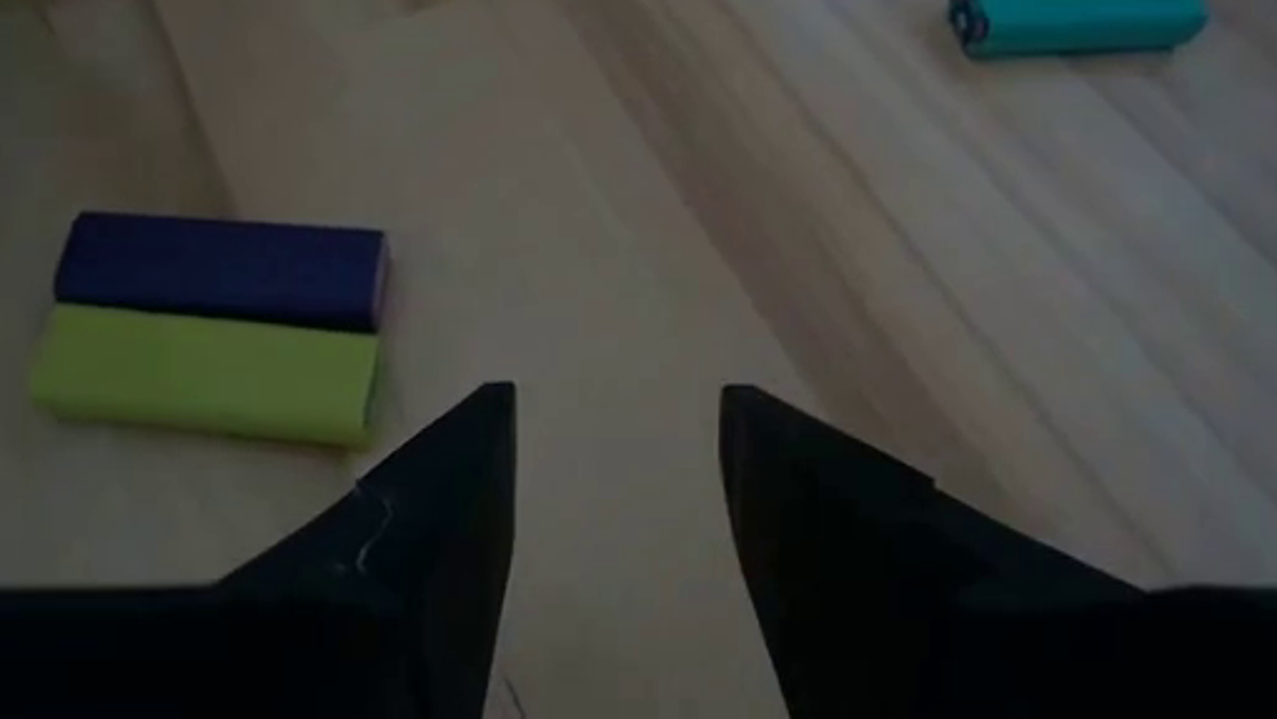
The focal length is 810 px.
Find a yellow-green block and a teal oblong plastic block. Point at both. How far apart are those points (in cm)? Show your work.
Yellow-green block: pixel (246, 379), depth ≈ 18.1 cm
Teal oblong plastic block: pixel (1025, 16), depth ≈ 25.0 cm
Difference across the image ≈ 24.0 cm
Depth difference = 25.0 - 18.1 = 6.9 cm
Total distance = √(difference across the image² + depth difference²) = √(24.0² + 6.9²) = 25.0 cm
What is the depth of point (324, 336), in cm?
18.6
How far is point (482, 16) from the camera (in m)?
0.254
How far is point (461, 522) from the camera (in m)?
0.067
